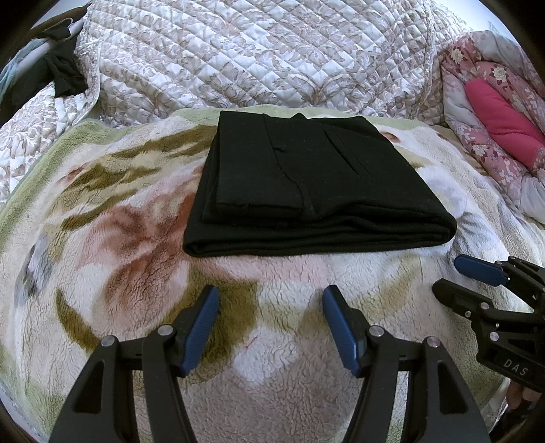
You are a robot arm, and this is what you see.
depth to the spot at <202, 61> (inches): 11.0
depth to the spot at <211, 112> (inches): 12.1
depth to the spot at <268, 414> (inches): 2.9
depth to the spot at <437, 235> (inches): 5.3
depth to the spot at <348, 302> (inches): 4.5
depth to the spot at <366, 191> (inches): 5.1
